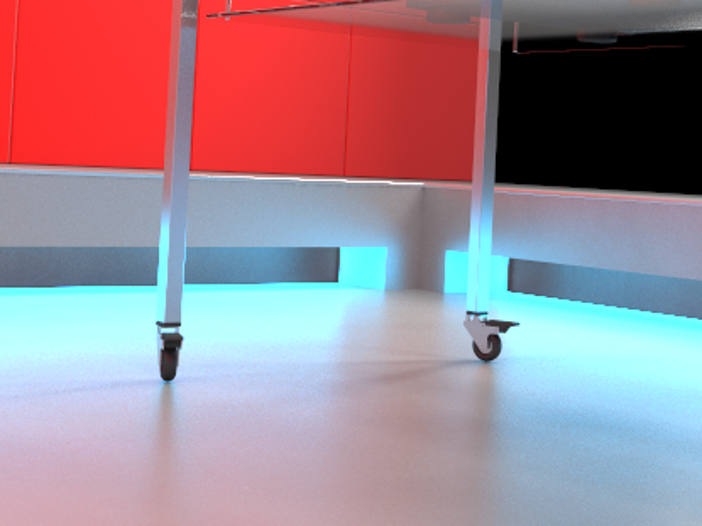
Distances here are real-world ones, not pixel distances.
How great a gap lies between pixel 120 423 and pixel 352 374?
0.50 metres

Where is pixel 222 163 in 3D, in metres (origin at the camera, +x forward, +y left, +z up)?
(4.19, 0.35, 0.28)

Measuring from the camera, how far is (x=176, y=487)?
1390 millimetres

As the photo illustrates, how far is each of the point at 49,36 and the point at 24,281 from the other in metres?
0.87

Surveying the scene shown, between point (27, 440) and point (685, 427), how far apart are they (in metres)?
0.75

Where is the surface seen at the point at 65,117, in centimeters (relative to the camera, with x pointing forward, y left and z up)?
(392, 73, 38)

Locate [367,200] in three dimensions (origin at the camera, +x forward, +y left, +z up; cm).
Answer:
(350, -4, 15)

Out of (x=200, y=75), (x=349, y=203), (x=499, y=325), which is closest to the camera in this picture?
(x=499, y=325)

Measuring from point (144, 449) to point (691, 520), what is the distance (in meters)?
0.56

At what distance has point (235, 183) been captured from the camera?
3.30 metres

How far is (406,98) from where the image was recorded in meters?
4.52

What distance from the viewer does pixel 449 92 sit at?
461cm

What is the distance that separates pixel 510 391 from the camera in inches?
79.7

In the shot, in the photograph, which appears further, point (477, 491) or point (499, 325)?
point (499, 325)

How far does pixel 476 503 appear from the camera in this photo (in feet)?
4.45

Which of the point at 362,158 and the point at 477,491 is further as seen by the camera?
the point at 362,158

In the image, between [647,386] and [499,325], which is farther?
[499,325]

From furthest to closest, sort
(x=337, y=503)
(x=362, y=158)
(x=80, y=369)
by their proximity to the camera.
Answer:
(x=362, y=158)
(x=80, y=369)
(x=337, y=503)

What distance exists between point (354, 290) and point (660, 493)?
2.12m

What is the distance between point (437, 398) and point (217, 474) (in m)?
0.55

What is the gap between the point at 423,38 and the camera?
2076 millimetres

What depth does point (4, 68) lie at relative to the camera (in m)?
3.82

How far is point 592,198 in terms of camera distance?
310 centimetres
